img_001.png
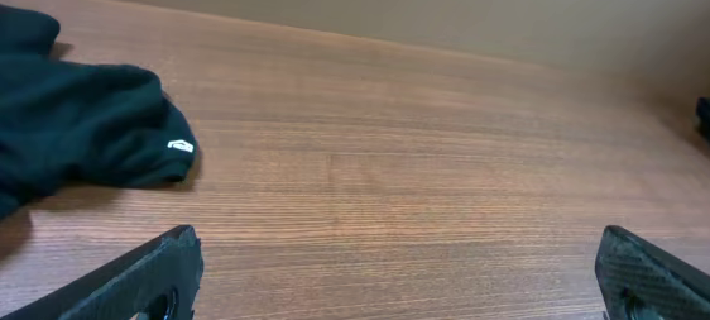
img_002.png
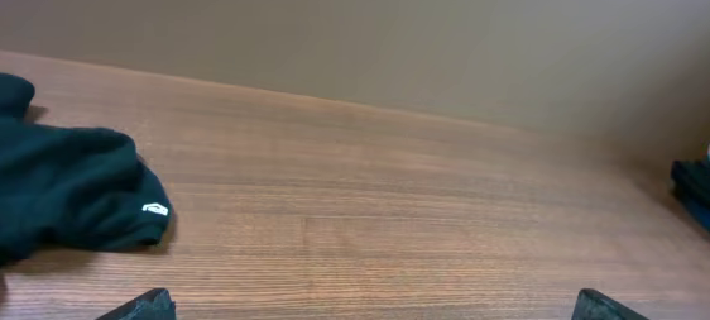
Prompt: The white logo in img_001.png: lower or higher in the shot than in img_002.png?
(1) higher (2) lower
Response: (1)

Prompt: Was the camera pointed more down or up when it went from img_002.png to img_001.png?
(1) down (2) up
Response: (1)

